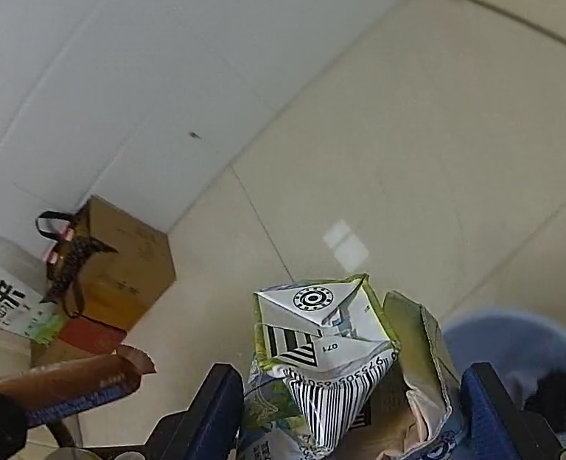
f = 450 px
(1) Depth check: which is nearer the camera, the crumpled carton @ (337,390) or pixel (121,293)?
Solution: The crumpled carton @ (337,390), by the look of it.
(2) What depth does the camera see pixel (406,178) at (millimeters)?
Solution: 899 millimeters or so.
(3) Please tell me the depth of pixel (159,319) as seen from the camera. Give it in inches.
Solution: It's roughly 47.8 inches from the lens.
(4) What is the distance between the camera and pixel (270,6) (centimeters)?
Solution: 104.2 centimeters, roughly.
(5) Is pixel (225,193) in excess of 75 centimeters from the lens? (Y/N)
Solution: Y
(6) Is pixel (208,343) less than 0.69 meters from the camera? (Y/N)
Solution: N
